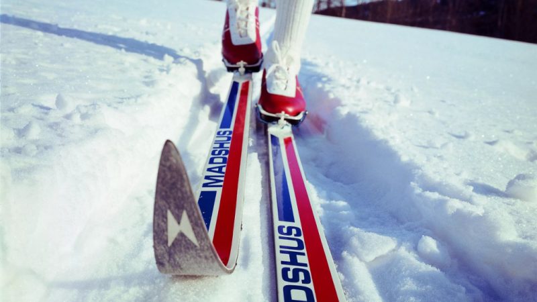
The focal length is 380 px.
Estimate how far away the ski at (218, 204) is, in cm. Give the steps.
Edge pixels: (234, 73), (219, 274)
True span ~ 17.4 cm
Apparent span = sqrt((234 - 219)**2 + (274 - 73)**2) = 202 px
Distance = focal length * true span / apparent span = 380 * 17.4 / 202 = 32.7 cm
